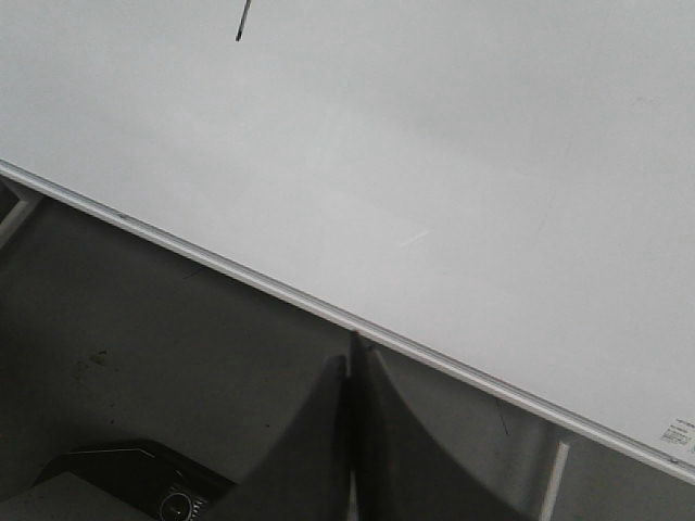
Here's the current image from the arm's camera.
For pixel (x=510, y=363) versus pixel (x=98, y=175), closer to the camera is pixel (x=510, y=363).
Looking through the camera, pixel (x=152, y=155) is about 47.7 cm away.
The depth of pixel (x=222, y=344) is 121.6 cm.
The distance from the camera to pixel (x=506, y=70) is 33.7 cm.
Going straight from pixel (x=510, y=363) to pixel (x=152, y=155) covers 35.6 cm.
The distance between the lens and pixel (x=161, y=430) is 114.5 cm.
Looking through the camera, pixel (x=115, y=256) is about 129.7 cm away.
